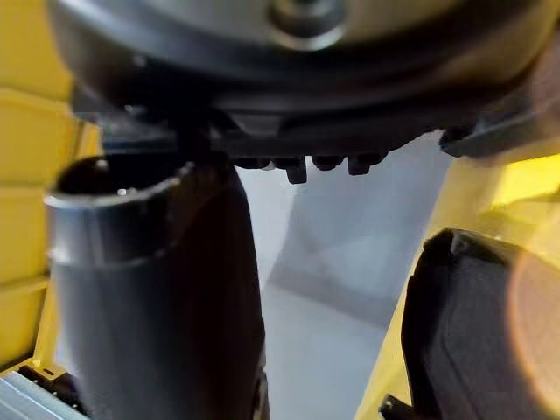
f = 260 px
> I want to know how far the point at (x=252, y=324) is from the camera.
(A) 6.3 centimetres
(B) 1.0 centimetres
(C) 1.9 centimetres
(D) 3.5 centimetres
(A)
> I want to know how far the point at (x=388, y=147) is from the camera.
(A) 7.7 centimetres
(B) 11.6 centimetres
(A)
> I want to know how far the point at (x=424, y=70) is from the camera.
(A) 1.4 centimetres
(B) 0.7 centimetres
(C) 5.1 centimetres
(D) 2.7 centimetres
(C)
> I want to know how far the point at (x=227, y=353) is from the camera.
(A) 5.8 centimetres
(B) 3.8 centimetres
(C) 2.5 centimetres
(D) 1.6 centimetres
(A)
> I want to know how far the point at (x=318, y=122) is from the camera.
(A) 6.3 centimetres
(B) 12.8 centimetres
(A)
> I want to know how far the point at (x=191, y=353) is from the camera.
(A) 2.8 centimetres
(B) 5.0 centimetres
(B)
